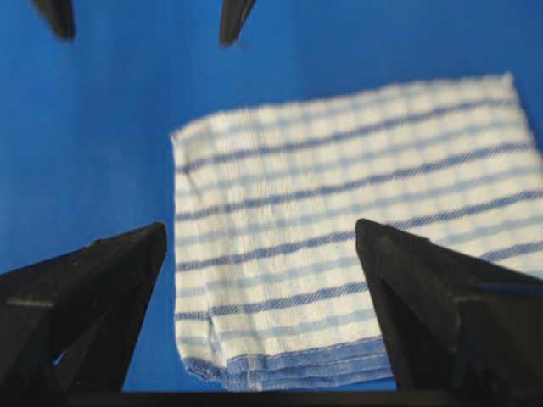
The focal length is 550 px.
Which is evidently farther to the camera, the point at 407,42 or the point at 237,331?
the point at 407,42

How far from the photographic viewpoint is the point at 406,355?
12.6 cm

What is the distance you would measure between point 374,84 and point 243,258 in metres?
0.12

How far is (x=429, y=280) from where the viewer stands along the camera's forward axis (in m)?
0.10

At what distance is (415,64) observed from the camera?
12.34 inches

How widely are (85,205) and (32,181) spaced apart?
3.7cm

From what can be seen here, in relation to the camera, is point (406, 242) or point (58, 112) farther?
point (58, 112)

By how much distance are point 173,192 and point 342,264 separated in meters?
0.10

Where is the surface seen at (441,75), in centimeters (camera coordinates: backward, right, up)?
(-30.8, 9.7, 7.6)

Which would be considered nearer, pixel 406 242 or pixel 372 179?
pixel 406 242

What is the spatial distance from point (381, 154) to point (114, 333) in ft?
0.63

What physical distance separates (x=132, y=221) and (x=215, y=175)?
51 millimetres

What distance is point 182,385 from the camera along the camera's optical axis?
25.7cm

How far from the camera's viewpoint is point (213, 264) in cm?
27.4

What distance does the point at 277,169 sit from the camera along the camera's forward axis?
287mm

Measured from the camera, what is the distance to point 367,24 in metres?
0.33

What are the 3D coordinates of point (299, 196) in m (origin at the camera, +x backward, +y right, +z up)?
(-0.283, 0.016, 0.008)

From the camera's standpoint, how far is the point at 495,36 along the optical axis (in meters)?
0.32

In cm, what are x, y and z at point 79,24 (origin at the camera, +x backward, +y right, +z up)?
(-35.4, -12.1, 12.0)

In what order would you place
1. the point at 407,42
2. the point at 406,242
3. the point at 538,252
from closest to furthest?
the point at 406,242
the point at 538,252
the point at 407,42

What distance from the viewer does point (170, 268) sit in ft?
0.92

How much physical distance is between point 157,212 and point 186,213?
18mm

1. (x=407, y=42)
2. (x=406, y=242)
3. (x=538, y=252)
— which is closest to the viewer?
(x=406, y=242)
